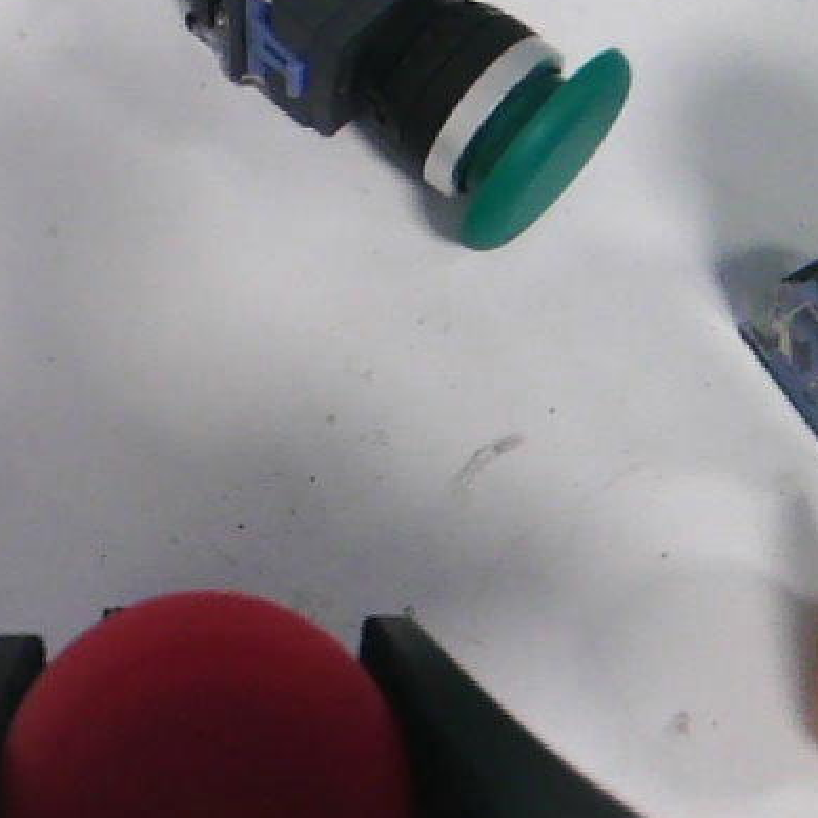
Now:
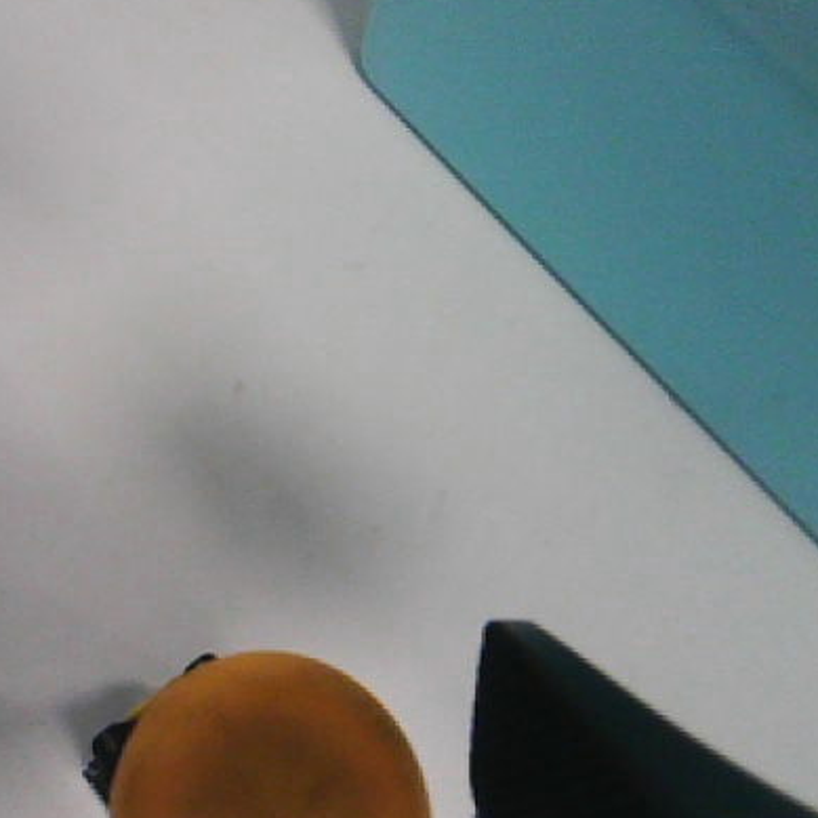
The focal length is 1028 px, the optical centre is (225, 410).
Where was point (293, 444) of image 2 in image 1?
out of view
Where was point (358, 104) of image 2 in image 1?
out of view
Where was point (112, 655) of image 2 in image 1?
[753, 216]
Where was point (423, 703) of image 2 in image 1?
out of view
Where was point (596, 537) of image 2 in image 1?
out of view
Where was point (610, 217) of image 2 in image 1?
out of view
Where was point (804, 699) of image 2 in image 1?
out of view
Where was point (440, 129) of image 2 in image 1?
out of view
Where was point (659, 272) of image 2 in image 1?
out of view
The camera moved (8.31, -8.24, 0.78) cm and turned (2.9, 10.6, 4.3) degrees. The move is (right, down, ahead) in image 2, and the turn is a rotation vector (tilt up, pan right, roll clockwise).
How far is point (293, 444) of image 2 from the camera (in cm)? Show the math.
In image 1: out of view, so can't triangulate
Estimated depth ~ 22.8 cm
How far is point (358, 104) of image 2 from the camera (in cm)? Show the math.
In image 1: out of view, so can't triangulate
Estimated depth ~ 25.8 cm
